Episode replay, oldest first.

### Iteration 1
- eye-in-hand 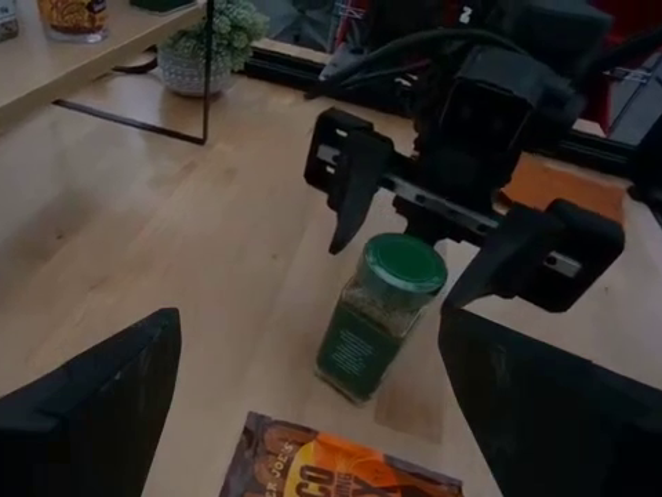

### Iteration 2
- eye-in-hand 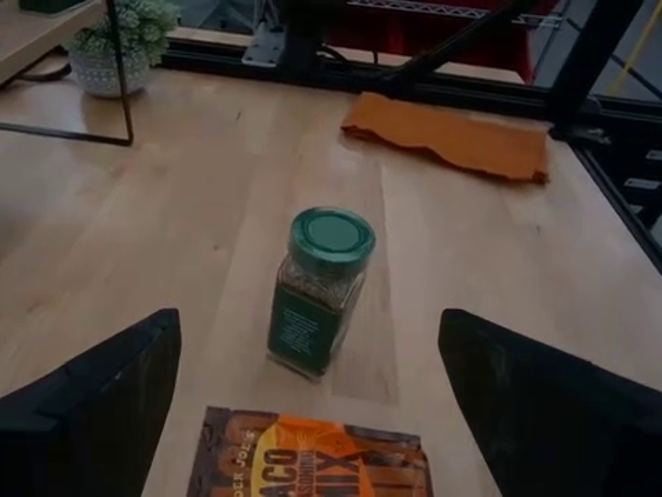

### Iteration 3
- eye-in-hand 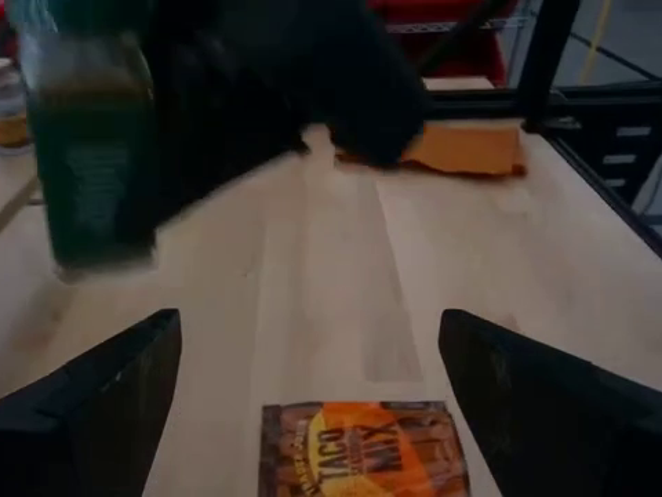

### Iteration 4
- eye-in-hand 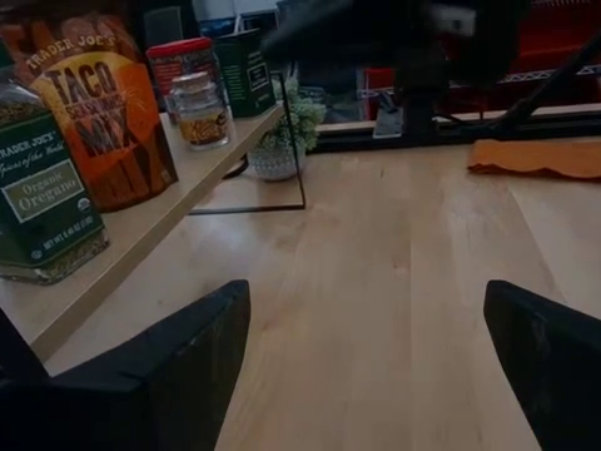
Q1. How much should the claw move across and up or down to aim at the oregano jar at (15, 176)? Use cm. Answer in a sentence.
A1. Shift it 15 cm left and 2 cm up.

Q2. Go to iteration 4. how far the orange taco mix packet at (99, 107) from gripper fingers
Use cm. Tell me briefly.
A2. Looks like 22 cm.

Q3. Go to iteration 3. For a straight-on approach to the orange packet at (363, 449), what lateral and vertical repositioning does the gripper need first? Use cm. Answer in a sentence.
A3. Shift 5 cm right and 15 cm down.

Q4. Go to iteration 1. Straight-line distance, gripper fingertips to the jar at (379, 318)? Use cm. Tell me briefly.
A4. approx 14 cm

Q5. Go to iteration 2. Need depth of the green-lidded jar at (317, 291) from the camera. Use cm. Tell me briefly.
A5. Estimated at 24 cm.

